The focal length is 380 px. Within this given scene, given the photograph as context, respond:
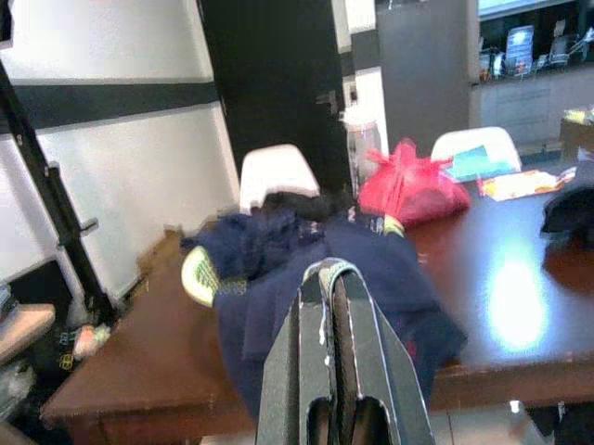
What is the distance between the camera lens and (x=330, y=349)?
0.079 meters

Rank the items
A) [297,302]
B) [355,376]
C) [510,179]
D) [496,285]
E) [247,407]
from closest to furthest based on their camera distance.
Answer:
[355,376]
[297,302]
[247,407]
[496,285]
[510,179]

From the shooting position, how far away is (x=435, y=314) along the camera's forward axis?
38.3 cm

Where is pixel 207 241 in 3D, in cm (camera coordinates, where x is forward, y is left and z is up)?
(57.5, 14.2, -3.0)

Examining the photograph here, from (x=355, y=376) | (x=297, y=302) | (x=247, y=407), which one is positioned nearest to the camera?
(x=355, y=376)

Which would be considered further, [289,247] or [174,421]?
[289,247]

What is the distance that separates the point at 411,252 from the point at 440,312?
0.238 feet

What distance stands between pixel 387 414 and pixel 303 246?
0.459 m

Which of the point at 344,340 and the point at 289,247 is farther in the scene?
the point at 289,247

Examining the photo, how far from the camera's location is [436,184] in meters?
0.733

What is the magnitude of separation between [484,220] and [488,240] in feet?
0.302

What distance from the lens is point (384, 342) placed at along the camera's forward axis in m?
0.079

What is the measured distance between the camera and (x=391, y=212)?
0.723m

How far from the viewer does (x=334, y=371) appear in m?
0.076

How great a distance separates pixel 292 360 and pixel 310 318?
11mm

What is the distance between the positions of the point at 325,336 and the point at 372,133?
0.785m

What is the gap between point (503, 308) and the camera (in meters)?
0.456

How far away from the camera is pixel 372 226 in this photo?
0.506 meters

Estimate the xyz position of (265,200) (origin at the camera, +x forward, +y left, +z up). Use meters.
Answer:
(0.654, 0.059, 0.037)

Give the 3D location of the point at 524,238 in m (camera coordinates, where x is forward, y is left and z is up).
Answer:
(0.610, -0.369, -0.027)

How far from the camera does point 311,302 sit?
89 millimetres

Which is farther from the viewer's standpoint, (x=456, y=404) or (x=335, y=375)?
(x=456, y=404)
